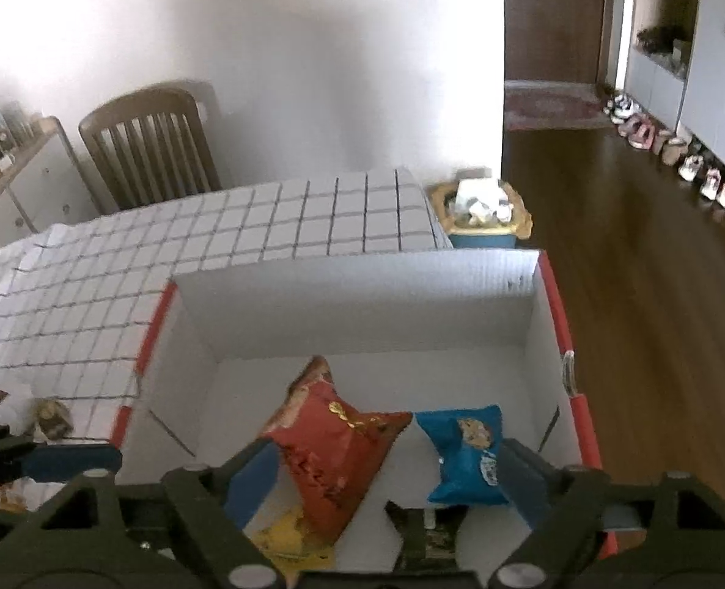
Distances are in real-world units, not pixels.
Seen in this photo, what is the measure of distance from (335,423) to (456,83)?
1074mm

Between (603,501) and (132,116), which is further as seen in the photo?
(132,116)

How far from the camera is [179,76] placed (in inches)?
41.71

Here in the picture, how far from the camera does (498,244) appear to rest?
1.225m

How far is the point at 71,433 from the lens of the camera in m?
0.370

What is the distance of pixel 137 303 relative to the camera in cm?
48.0

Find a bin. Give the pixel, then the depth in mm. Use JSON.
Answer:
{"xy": [481, 211], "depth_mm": 1207}

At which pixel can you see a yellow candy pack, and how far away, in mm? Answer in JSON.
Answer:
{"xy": [288, 544], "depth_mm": 245}

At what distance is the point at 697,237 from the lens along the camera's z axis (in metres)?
1.476

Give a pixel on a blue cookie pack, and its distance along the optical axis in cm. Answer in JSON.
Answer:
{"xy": [469, 449], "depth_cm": 26.9}

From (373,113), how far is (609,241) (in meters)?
0.997

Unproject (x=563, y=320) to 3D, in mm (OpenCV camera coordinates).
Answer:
(118, 14, 250)

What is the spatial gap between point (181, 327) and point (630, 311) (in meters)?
1.377

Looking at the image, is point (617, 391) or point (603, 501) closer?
point (603, 501)

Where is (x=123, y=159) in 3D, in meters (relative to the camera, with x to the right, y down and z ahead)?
(-0.716, -0.418, 1.196)

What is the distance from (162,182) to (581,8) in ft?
8.219

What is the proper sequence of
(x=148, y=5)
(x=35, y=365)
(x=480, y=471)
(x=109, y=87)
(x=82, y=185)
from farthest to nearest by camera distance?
(x=82, y=185), (x=109, y=87), (x=148, y=5), (x=35, y=365), (x=480, y=471)

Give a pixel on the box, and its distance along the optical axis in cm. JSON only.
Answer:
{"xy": [378, 305], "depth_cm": 34.1}

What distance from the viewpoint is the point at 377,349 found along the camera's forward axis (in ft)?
1.242

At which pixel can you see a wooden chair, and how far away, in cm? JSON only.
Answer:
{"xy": [154, 149], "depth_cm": 116.7}

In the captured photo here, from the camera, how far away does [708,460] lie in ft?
2.932

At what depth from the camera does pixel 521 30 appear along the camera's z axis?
2.277 metres

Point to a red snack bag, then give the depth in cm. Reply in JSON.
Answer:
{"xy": [331, 443], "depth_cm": 26.6}
